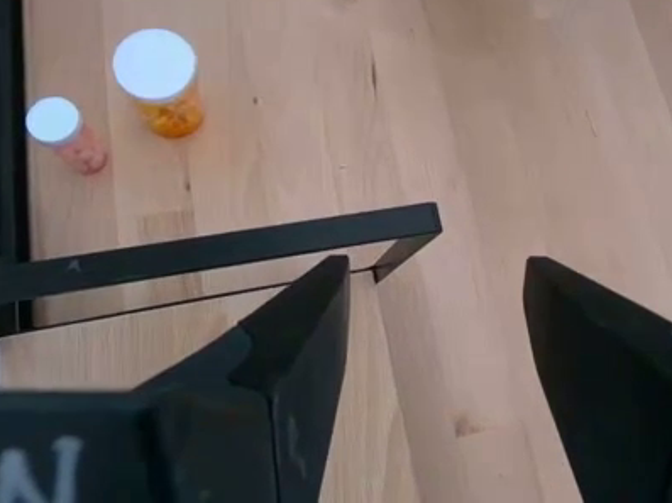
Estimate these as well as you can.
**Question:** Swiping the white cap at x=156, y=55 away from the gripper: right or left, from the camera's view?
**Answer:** left

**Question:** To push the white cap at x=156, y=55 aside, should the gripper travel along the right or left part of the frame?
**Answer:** left

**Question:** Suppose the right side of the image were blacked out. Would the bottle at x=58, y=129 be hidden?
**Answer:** no

